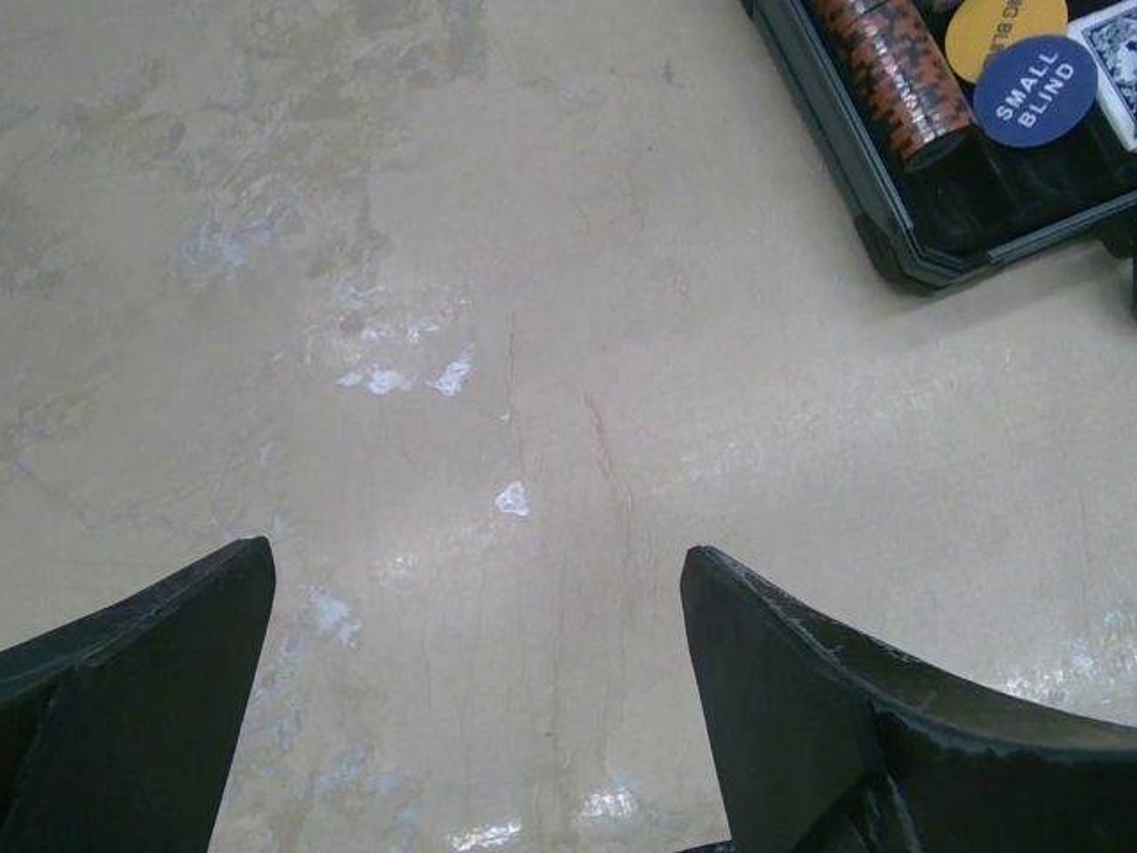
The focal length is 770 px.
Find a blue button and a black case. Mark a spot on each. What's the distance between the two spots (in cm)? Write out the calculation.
Blue button: pixel (1034, 89), depth ≈ 34.4 cm
Black case: pixel (951, 221), depth ≈ 34.1 cm
Gap in the image plane ≈ 7.2 cm
Depth gap = 34.4 − 34.1 = 0.3 cm
Straight-line distance = √(gap in the image plane² + depth gap²) = √(7.2² + 0.3²) = 7.2 cm
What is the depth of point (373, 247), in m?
0.41
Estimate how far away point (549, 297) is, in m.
0.39
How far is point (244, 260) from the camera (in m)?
0.42
